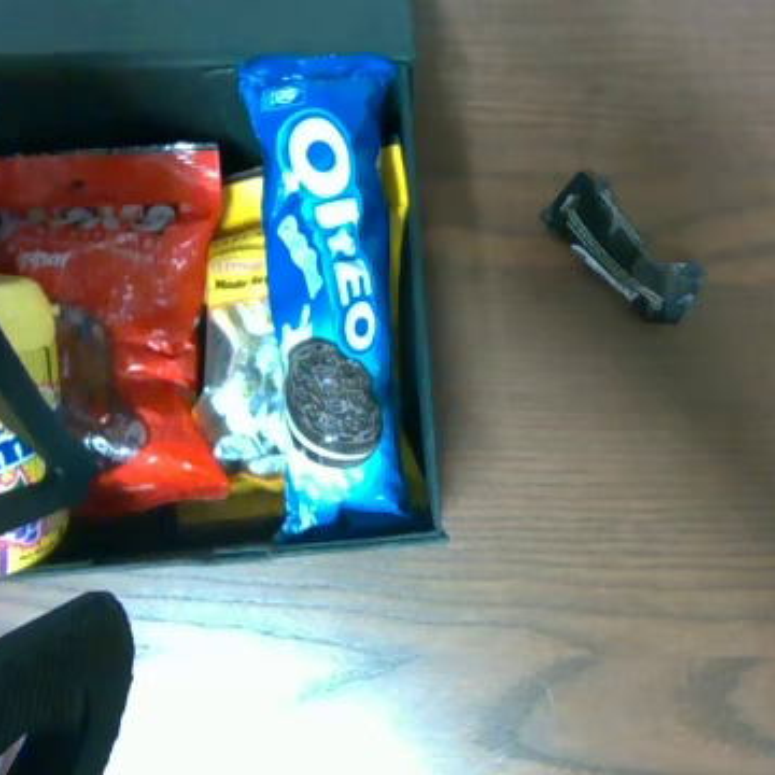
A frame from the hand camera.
Specify the displacement of the fingertips to the small blue packet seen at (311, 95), resolved along the gripper's left-right, up-down and forward-back axes. In cm, please. No need to be exact. Count right and down and forward as positive.
Answer:
(-5, -6, +20)
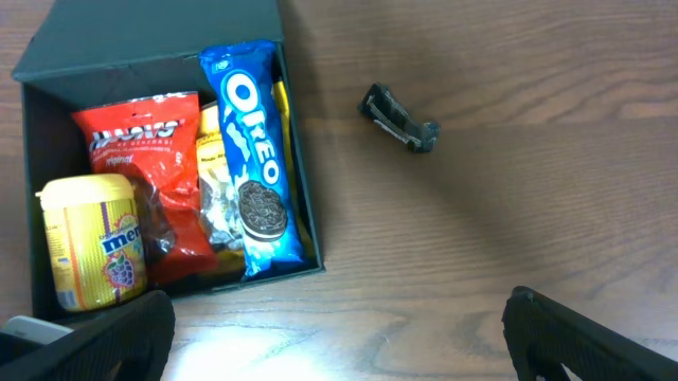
Specify the displacement of the fingertips to the small blue packet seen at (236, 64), resolved along the gripper's left-right, up-down and forward-back axes. In cm, please. No need to be exact. Count right and down and forward as positive.
Answer:
(-7, -5, +19)
